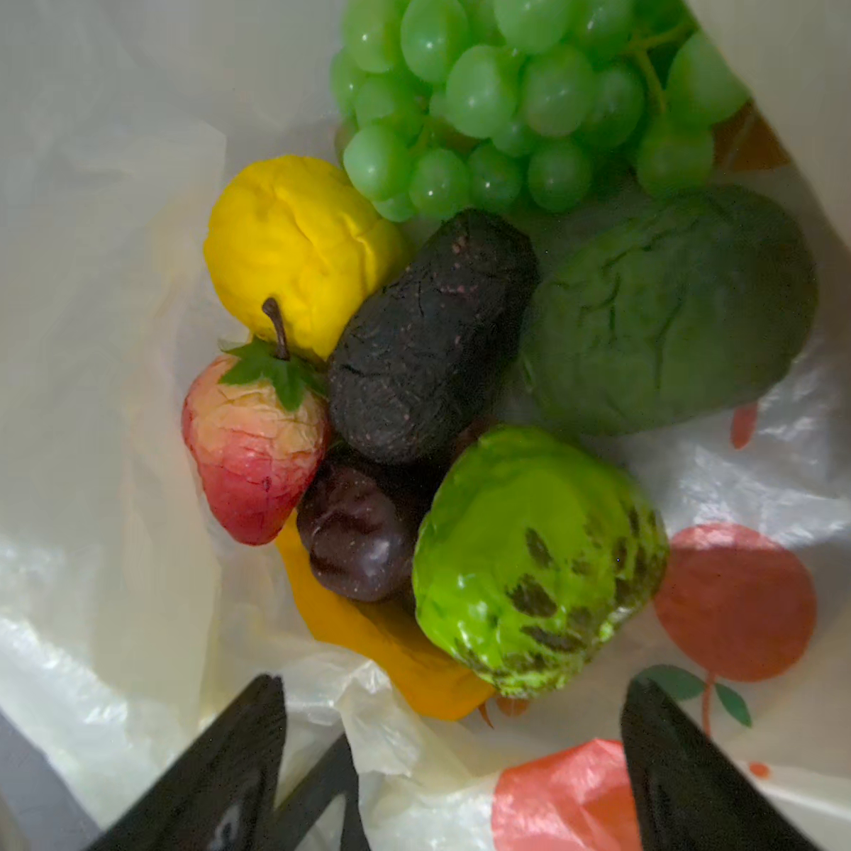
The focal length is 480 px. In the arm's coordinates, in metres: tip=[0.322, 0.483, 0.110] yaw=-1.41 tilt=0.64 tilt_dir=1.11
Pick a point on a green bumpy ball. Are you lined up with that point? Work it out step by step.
Green bumpy ball: at (532, 562)
Where the gripper would land, going straight down: (508, 631)
Offset right in the image ≈ 0.004 m
Offset up in the image ≈ 0.017 m
Image right, in the arm's axes = (cos(yaw), sin(yaw)) = (cos(-1.41), sin(-1.41)) = (0.160, -0.987)
Image up, in the arm's axes = (-sin(yaw), cos(yaw)) = (0.987, 0.160)
Move = offset right · image right + offset up · image up = 0.004 · (0.160, -0.987) + 0.017 · (0.987, 0.160) = (0.017, -0.001) m
New position = tip + move = (0.322, 0.483) + (0.017, -0.001) = (0.339, 0.482) m
Length of the move = √(0.017² + (-0.001)²) = 0.017 m
Lined up (within 0.02 m)? 0.017 < 0.02, so yes
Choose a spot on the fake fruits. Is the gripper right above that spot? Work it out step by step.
Fake fruits: at (468, 370)
Where the gripper would land, going straight down: (508, 631)
Offset right in the image ≈ -0.026 m
Offset up in the image ≈ 0.060 m
Image right, in the arm's axes = (cos(yaw), sin(yaw)) = (cos(-1.41), sin(-1.41)) = (0.160, -0.987)
Image up, in the arm's axes = (-sin(yaw), cos(yaw)) = (0.987, 0.160)
Move = offset right · image right + offset up · image up = -0.026 · (0.160, -0.987) + 0.060 · (0.987, 0.160) = (0.055, 0.035) m
New position = tip + move = (0.322, 0.483) + (0.055, 0.035) = (0.377, 0.518) m
Length of the move = √(0.055² + 0.035²) = 0.065 m
Lined up (within 0.02 m)? 0.065 ≥ 0.02, so no
